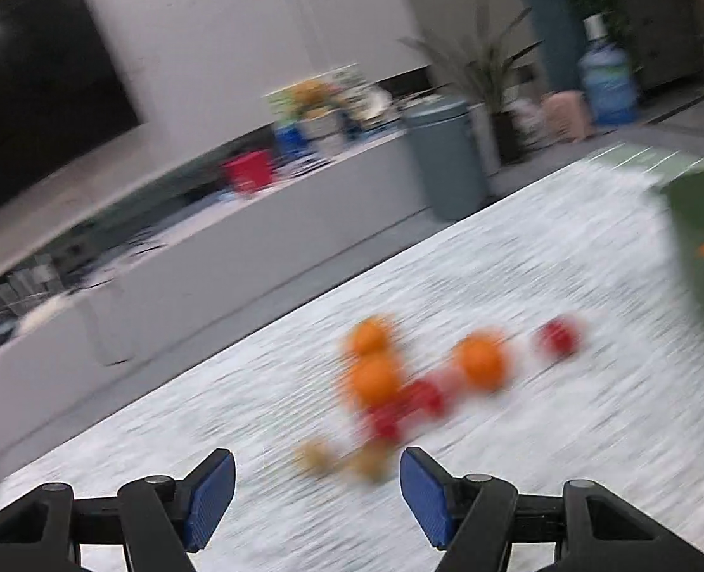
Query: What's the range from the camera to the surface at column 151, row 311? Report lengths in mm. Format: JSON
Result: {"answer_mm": 1435}
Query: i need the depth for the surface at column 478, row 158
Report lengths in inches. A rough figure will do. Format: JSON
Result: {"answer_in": 61}
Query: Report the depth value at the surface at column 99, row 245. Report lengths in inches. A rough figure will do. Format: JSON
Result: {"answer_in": 62}
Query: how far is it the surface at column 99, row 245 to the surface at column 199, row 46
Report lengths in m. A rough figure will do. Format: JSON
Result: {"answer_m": 0.82}
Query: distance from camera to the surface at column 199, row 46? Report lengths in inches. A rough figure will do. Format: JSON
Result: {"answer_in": 59}
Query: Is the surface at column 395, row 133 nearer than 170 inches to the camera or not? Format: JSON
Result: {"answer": true}
